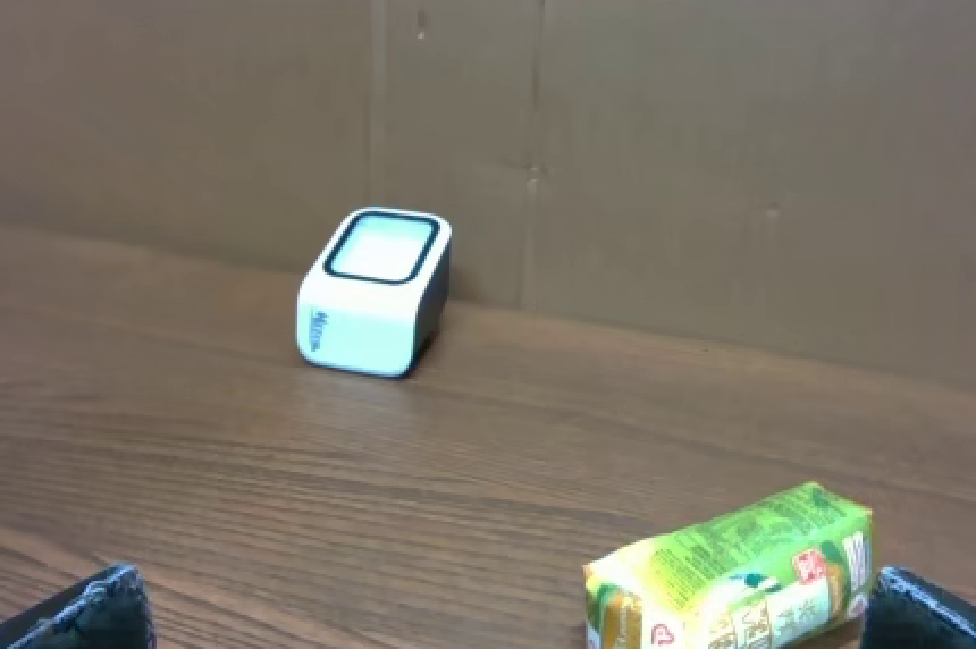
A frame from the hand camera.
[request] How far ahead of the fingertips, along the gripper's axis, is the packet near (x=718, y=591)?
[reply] approx. 15.6 cm
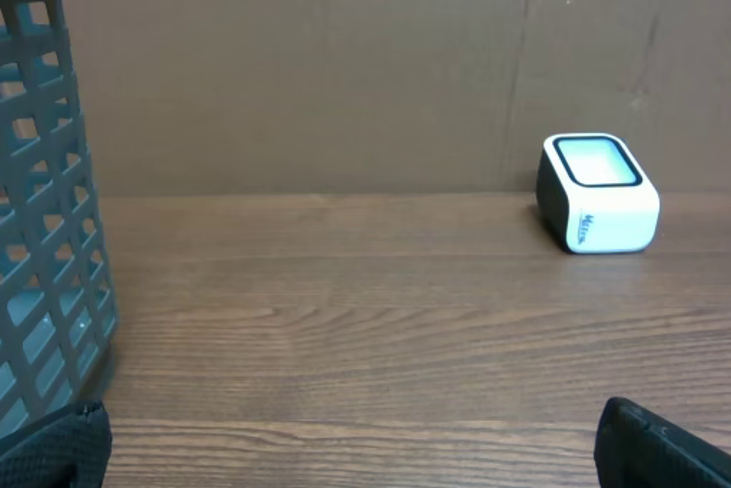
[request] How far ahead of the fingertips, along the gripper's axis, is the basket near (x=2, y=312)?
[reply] approx. 9.6 cm
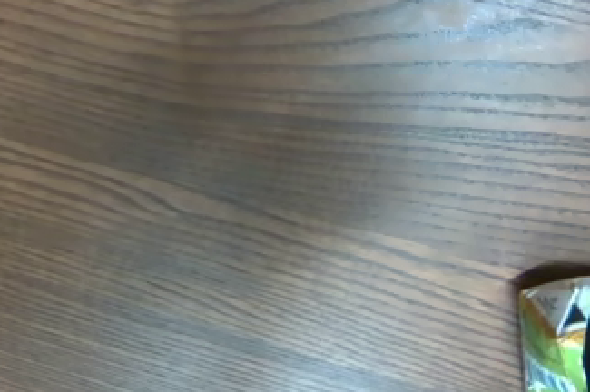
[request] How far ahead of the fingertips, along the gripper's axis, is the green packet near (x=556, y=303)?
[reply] approx. 13.9 cm
